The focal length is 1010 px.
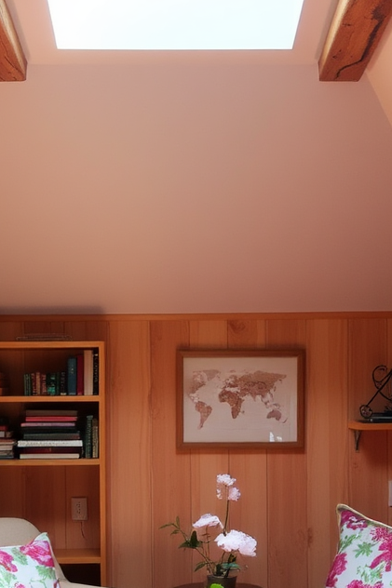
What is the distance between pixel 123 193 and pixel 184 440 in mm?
1141

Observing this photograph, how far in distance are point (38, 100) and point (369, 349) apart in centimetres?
182

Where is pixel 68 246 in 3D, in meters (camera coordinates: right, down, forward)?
(-0.53, -0.19, 4.28)

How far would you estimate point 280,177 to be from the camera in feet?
13.3

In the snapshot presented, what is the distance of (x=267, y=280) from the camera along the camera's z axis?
4.43 meters

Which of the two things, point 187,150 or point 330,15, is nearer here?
point 330,15

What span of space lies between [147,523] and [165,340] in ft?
2.71

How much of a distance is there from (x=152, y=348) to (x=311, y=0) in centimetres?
181

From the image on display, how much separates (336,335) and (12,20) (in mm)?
2013

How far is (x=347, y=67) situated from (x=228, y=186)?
694 millimetres

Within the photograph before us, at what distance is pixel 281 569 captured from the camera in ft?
14.5

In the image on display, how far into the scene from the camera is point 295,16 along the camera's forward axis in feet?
11.2

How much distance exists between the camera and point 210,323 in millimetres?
4531

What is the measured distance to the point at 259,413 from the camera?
14.7 ft

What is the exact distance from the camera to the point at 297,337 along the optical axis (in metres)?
4.54

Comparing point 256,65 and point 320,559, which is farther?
point 320,559

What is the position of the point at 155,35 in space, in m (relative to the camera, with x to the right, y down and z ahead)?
(-0.14, -0.86, 3.54)

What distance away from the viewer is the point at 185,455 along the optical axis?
448 centimetres

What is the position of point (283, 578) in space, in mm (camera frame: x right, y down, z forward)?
(395, 1276, 4432)

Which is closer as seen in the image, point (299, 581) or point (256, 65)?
point (256, 65)

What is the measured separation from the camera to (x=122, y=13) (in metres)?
3.52
